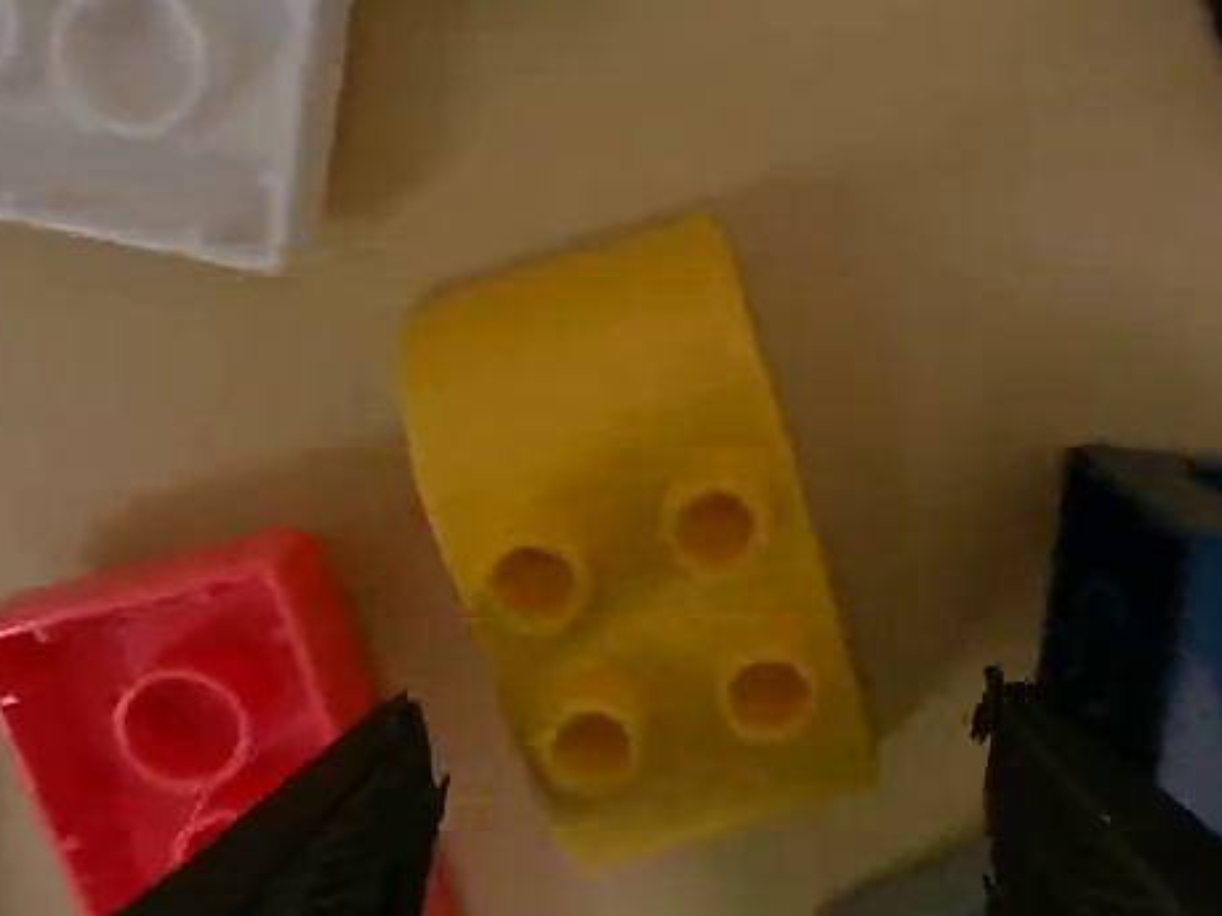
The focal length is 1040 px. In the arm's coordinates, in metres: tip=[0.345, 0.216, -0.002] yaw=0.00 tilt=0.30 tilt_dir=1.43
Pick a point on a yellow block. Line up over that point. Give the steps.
Yellow block: pixel (634, 525)
Spot straight below the gripper: (710, 731)
Gap right in the image ≈ -0.007 m
Gap up in the image ≈ 0.021 m
Image right, in the arm's axes = (cos(yaw), sin(yaw)) = (cos(0.00), sin(0.00)) = (1.000, 0.000)
Image up, in the arm's axes = (-sin(yaw), cos(yaw)) = (0.000, 1.000)
Move = gap right × image right + gap up × image up = -0.007 × (1.000, 0.000) + 0.021 × (0.000, 1.000) = (-0.007, 0.021) m
Goal = tip + move = (0.345, 0.216) + (-0.007, 0.021) = (0.338, 0.237) m
Distance to move = √((-0.007)² + 0.021²) = 0.022 m
Lined up already (within 0.02 m)? 0.022 ≥ 0.02, so no
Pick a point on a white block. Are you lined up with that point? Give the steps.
White block: pixel (75, 27)
Spot straight below the gripper: (710, 731)
Gap right in the image ≈ -0.055 m
Gap up in the image ≈ 0.065 m
Image right, in the arm's axes = (cos(yaw), sin(yaw)) = (cos(0.00), sin(0.00)) = (1.000, 0.000)
Image up, in the arm's axes = (-sin(yaw), cos(yaw)) = (0.000, 1.000)
Move = gap right × image right + gap up × image up = -0.055 × (1.000, 0.000) + 0.065 × (0.000, 1.000) = (-0.055, 0.065) m
Goal = tip + move = (0.345, 0.216) + (-0.055, 0.065) = (0.290, 0.281) m
Distance to move = √((-0.055)² + 0.065²) = 0.085 m
Lined up (within 0.02 m)? 0.085 ≥ 0.02, so no
